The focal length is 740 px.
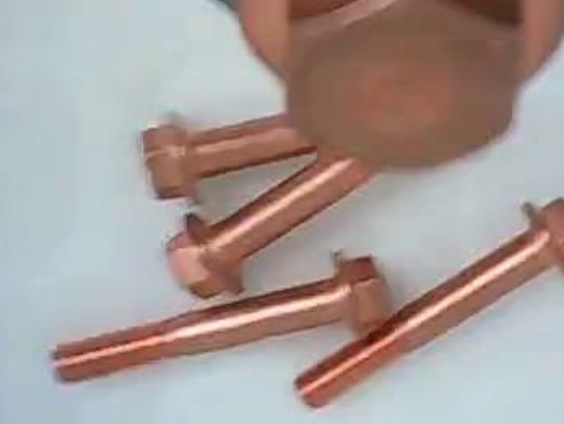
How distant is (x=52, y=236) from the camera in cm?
32.5

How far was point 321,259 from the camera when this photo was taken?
0.333 m

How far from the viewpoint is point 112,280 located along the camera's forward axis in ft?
1.065

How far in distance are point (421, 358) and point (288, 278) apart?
0.216 ft

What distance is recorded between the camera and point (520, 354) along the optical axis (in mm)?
334

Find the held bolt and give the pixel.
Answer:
(402, 18)

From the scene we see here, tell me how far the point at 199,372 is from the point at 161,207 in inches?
2.95

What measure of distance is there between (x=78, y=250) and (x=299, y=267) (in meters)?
0.099

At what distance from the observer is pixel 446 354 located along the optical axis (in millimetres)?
331

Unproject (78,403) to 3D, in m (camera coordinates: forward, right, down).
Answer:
(0.316, -0.088, 0.083)

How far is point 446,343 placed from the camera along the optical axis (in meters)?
0.332

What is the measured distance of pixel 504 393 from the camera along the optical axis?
1.084 ft

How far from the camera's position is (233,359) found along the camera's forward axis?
0.324m

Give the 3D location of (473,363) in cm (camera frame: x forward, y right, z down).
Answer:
(33.2, 8.1, 6.4)

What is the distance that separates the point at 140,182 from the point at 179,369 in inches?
3.35
